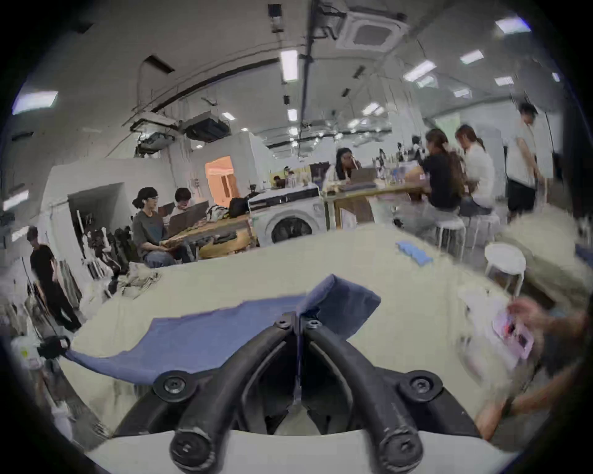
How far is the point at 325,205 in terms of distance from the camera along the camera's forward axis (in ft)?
4.574

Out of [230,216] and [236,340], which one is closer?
[236,340]

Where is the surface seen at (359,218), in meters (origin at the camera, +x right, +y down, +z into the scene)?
(0.732, -0.211, 1.937)

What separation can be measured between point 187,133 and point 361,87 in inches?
264.27

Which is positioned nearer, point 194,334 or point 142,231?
point 194,334

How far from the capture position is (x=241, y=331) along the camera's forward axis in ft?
1.414

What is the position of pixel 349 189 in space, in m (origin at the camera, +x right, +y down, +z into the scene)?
(0.433, -0.392, 1.371)

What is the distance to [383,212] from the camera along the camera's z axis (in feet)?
10.473

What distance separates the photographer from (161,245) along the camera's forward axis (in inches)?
53.98

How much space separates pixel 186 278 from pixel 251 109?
25.419ft

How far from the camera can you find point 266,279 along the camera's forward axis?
70.3 cm

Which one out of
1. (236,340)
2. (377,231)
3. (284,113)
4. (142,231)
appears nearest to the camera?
(236,340)

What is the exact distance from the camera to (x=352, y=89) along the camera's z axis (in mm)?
5574

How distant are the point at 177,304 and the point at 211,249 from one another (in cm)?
132.2

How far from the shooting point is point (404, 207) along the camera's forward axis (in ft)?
10.225

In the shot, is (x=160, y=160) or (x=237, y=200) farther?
(x=160, y=160)

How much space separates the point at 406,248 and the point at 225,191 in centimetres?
643.2

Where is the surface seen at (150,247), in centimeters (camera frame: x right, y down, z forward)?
(-154.8, 10.4, 144.8)

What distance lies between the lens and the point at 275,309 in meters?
0.494

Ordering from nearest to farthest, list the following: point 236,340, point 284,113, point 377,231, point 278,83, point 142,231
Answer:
point 236,340, point 377,231, point 142,231, point 278,83, point 284,113

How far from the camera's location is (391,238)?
2.616ft

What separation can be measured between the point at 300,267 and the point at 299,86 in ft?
26.227

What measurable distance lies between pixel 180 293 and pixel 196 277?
0.159 meters
